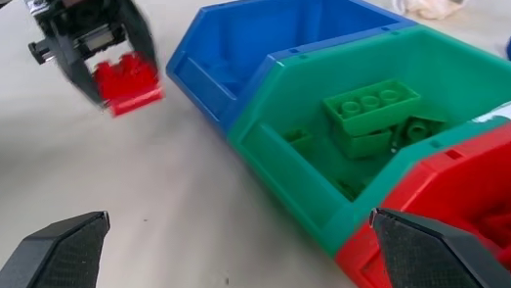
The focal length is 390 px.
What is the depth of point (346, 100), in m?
0.284
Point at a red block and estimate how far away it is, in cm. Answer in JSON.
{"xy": [127, 83], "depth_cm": 23.9}
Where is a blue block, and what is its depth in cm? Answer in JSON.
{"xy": [227, 52], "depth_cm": 35.0}
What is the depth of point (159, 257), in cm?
23.6
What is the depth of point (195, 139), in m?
0.315
